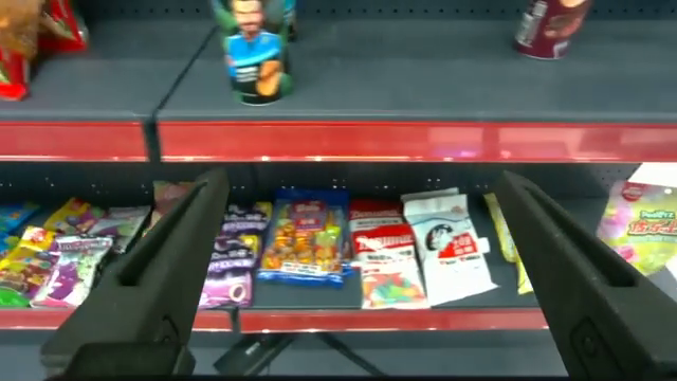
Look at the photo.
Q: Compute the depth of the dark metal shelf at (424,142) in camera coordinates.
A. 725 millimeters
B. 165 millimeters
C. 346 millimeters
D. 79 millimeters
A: C
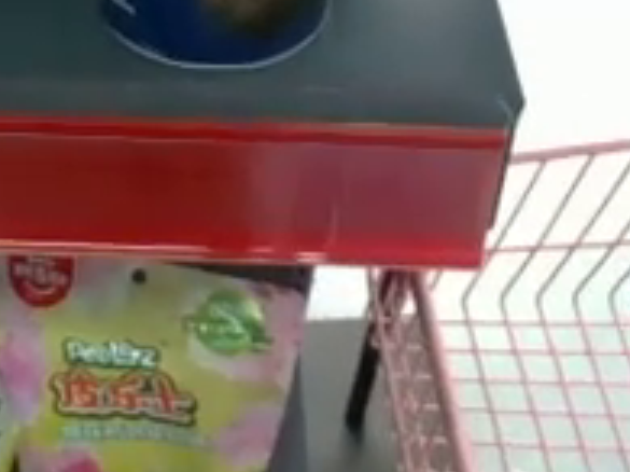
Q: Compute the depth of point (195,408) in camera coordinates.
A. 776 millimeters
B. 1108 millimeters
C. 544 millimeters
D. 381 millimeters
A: C
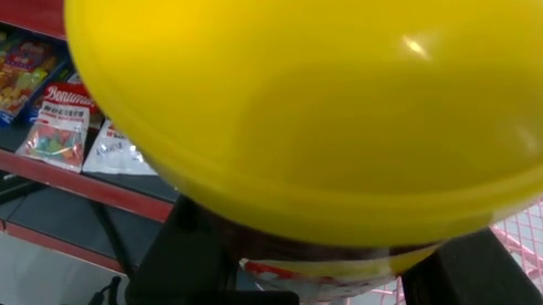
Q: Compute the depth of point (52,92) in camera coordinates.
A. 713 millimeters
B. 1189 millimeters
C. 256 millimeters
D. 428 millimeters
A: A
